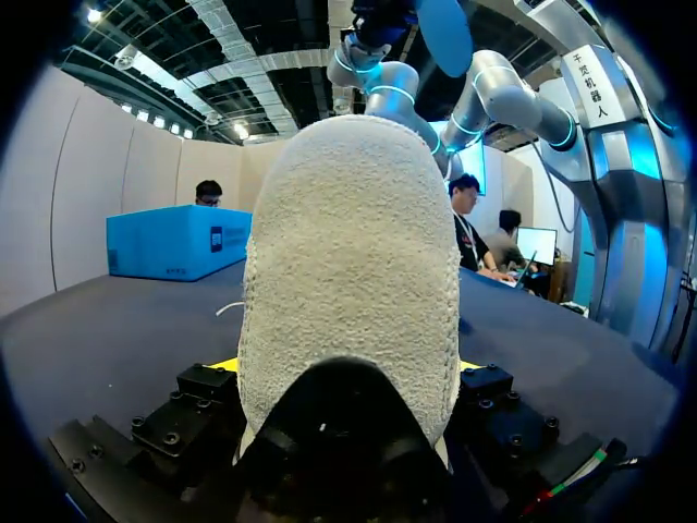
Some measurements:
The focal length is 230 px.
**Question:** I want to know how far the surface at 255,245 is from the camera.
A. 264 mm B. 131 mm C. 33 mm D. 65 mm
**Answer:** D. 65 mm

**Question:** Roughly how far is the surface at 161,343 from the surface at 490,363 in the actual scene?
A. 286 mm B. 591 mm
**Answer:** A. 286 mm

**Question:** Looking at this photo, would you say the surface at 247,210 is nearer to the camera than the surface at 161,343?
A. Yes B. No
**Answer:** B. No

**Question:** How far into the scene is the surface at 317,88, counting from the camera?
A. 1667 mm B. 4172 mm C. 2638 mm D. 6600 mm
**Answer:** B. 4172 mm

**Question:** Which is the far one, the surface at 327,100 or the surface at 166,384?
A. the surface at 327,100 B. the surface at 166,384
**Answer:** A. the surface at 327,100

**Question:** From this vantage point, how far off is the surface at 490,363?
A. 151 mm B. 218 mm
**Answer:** A. 151 mm

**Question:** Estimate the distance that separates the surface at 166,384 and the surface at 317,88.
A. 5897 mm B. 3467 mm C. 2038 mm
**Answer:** A. 5897 mm

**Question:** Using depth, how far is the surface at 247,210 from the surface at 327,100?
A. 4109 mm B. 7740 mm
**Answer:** A. 4109 mm

